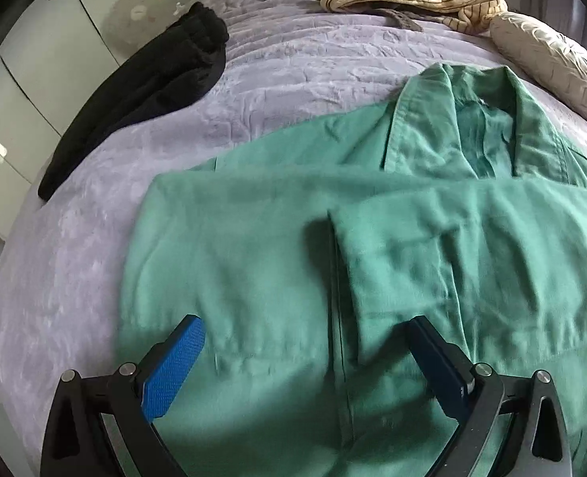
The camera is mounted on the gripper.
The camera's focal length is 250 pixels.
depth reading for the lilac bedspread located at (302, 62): 270 mm
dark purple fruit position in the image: not in view
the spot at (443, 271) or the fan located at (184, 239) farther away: no fan visible
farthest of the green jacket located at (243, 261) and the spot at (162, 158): the spot at (162, 158)
